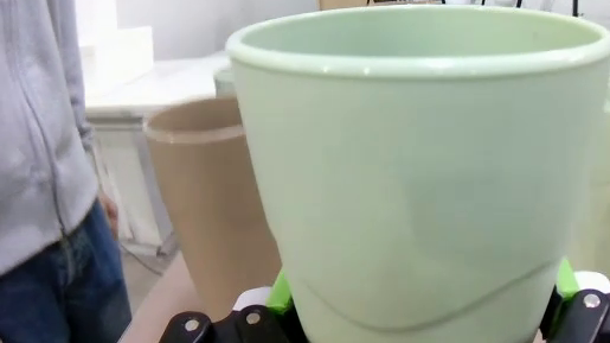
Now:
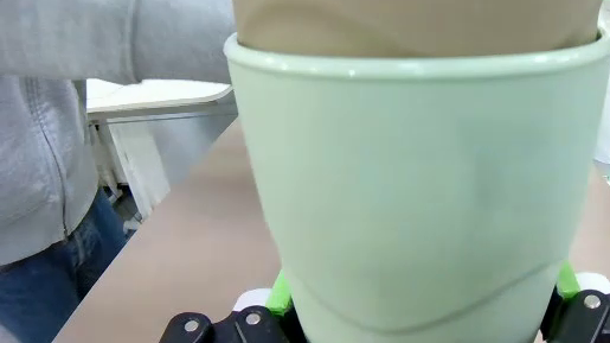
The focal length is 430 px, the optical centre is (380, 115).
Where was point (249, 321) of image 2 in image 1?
on the gripper
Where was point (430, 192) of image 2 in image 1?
out of view
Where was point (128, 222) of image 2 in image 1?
hidden
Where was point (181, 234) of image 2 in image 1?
hidden
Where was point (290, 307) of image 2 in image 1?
on the gripper
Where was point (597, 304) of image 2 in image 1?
on the gripper
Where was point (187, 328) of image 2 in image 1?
on the gripper
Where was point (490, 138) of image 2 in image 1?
out of view
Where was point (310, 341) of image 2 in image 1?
on the gripper
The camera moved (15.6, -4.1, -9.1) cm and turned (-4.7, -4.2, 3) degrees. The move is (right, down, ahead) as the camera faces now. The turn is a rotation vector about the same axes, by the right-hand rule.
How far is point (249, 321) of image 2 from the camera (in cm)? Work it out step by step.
Match in image 1: it moves with the camera, so can't triangulate
Estimated depth ≈ 9.4 cm
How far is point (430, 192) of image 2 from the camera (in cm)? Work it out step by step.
Match in image 1: out of view, so can't triangulate
Estimated depth ≈ 6.3 cm
